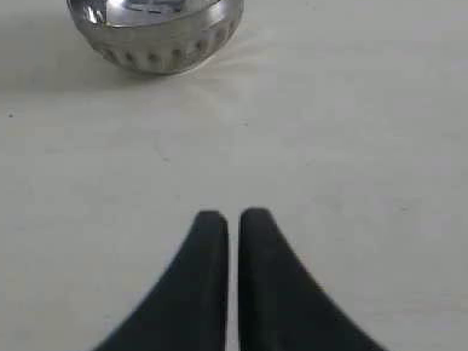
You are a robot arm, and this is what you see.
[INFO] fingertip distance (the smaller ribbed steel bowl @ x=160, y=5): 37.9cm
